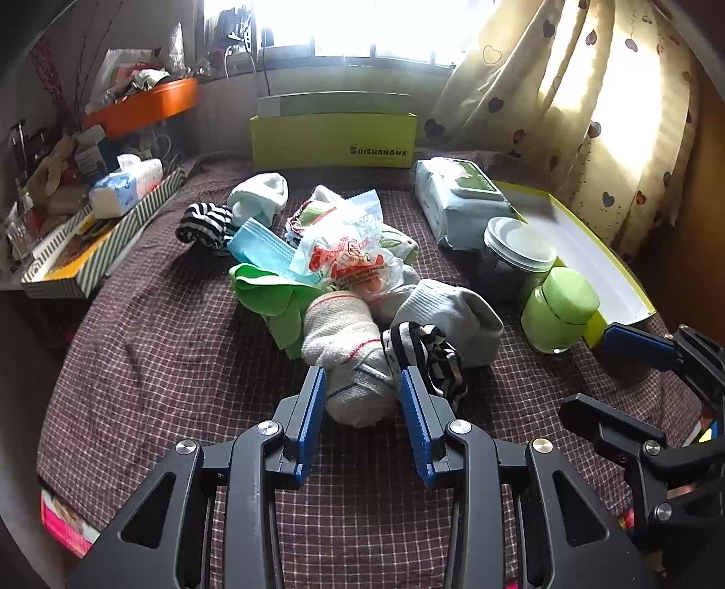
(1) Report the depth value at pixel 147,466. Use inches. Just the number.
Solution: 4.7
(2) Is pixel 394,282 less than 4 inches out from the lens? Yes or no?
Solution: No
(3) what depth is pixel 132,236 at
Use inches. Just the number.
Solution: 11.9
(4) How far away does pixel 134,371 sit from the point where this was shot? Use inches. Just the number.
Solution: 6.4
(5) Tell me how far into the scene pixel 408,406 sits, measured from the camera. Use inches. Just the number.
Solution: 3.9
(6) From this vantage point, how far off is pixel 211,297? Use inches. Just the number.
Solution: 8.8
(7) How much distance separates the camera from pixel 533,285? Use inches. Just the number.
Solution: 8.3
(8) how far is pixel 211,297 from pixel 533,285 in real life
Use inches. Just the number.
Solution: 11.2
